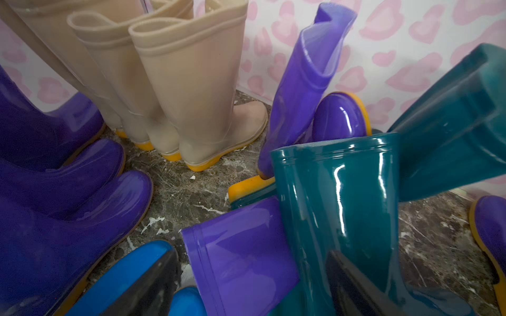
Right now, the fallen purple boot at x=241, y=257 is 11.2 cm from the gripper tips.
